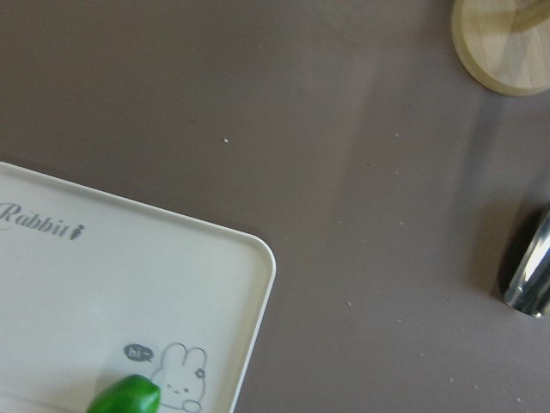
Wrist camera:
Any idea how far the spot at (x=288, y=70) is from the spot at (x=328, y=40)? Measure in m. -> ~0.05 metres
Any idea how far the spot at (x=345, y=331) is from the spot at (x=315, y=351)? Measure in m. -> ~0.04 metres
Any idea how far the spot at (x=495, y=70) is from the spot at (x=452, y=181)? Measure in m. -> ~0.12 metres
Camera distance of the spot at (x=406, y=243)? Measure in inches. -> ~16 inches
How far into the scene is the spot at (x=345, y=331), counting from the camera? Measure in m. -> ~0.41 metres
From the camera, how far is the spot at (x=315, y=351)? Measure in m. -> ~0.40 metres
